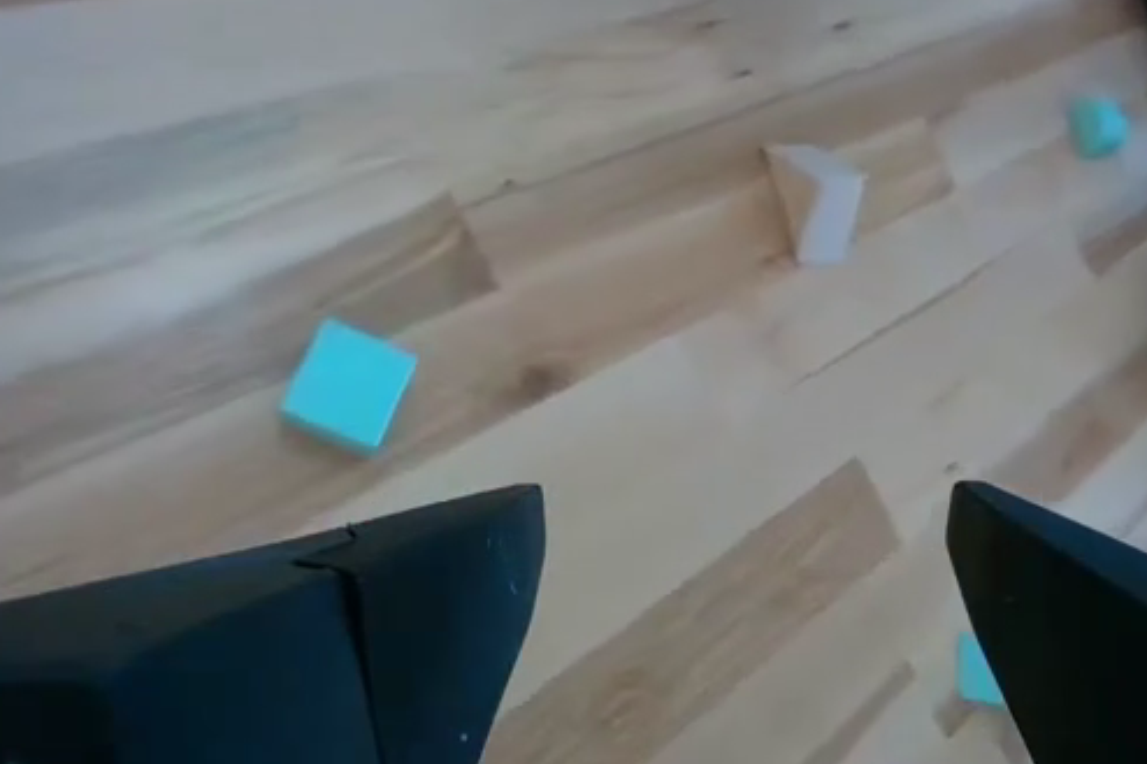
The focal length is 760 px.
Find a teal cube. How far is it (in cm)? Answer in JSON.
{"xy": [354, 372], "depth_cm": 22.1}
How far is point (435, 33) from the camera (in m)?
0.28
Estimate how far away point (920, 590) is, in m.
0.35
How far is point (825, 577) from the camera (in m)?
0.33
